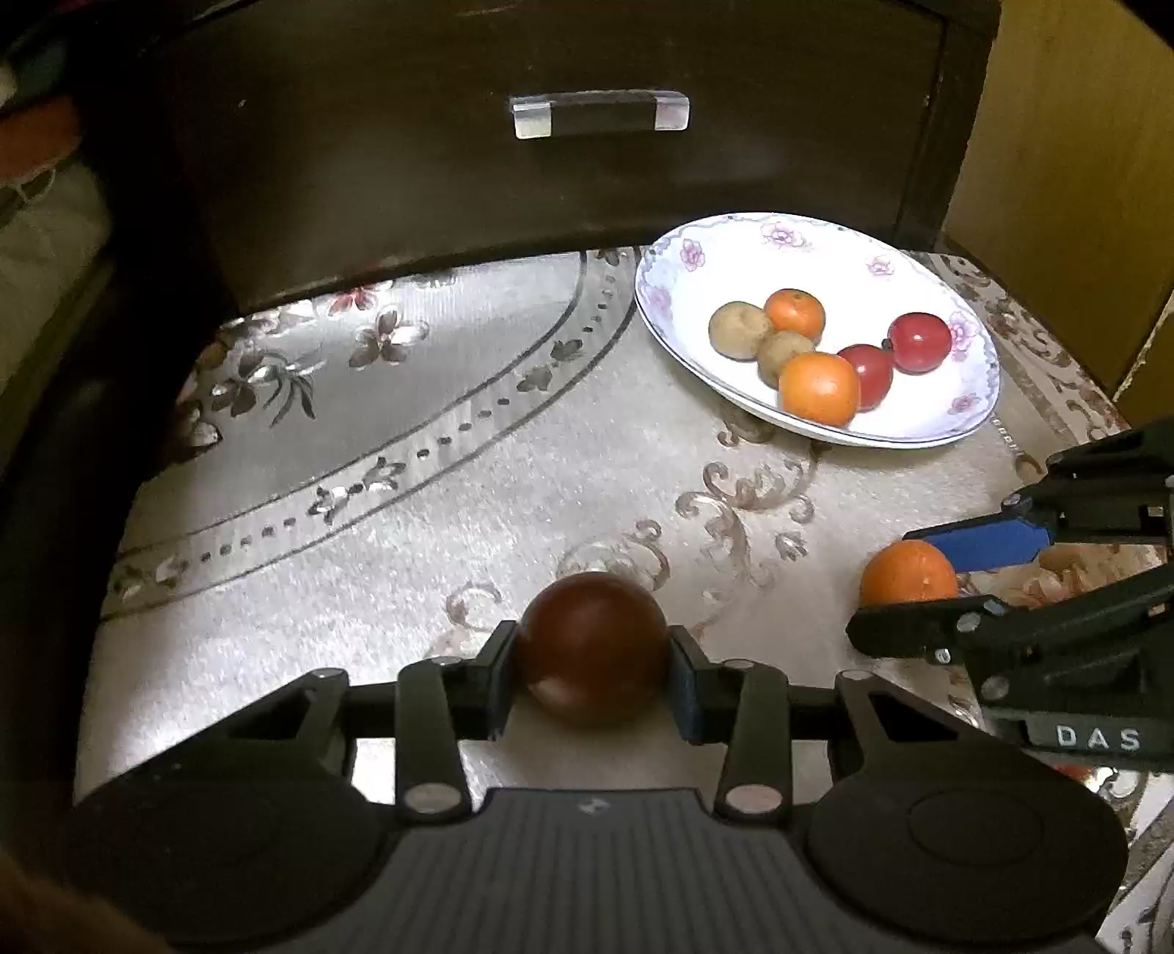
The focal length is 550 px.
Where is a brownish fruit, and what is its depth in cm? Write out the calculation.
Pixel: (593, 637)
Opposite edges: (514, 648), (668, 648)
Size in pixels = 668 − 514 = 154 px
Actual size ≈ 3.8 cm
Distance from the camera = focal length × actual size ÷ size in pixels = 550 × 3.8 ÷ 154 = 13.6 cm
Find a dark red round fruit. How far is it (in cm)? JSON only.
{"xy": [874, 362], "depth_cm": 19.8}
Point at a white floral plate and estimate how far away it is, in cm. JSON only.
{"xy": [739, 256], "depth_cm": 26.9}
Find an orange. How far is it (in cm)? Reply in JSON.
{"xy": [910, 571], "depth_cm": 14.1}
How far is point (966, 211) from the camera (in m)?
0.65
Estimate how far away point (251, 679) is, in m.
0.15
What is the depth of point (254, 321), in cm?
26.2
